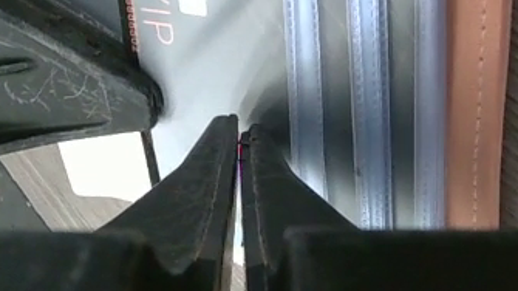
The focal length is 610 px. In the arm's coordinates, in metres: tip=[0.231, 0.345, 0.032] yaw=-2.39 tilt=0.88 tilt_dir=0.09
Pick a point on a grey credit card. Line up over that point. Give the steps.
Grey credit card: pixel (214, 20)
Going straight down, the gripper lands at: (285, 107)
Gap right in the image ≈ -0.009 m
Gap up in the image ≈ 0.025 m
Image right, in the arm's axes = (cos(yaw), sin(yaw)) = (cos(-2.39), sin(-2.39)) = (-0.731, -0.683)
Image up, in the arm's axes = (-sin(yaw), cos(yaw)) = (0.683, -0.731)
Move = gap right · image right + gap up · image up = -0.009 · (-0.731, -0.683) + 0.025 · (0.683, -0.731) = (0.024, -0.012) m
Goal = tip + move = (0.231, 0.345) + (0.024, -0.012) = (0.255, 0.333) m
Length of the move = √(0.024² + (-0.012)²) = 0.027 m
Lined up to begin with (within 0.02 m)? 0.027 ≥ 0.02, so no
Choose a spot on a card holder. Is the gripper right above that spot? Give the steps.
Card holder: pixel (478, 44)
Going straight down, the gripper lands at: (285, 107)
Gap right in the image ≈ 0.051 m
Gap up in the image ≈ 0.033 m
Image right, in the arm's axes = (cos(yaw), sin(yaw)) = (cos(-2.39), sin(-2.39)) = (-0.731, -0.683)
Image up, in the arm's axes = (-sin(yaw), cos(yaw)) = (0.683, -0.731)
Move = gap right · image right + gap up · image up = 0.051 · (-0.731, -0.683) + 0.033 · (0.683, -0.731) = (-0.015, -0.059) m
Goal = tip + move = (0.231, 0.345) + (-0.015, -0.059) = (0.216, 0.286) m
Length of the move = √((-0.015)² + (-0.059)²) = 0.061 m
Lined up (within 0.02 m)? 0.061 ≥ 0.02, so no
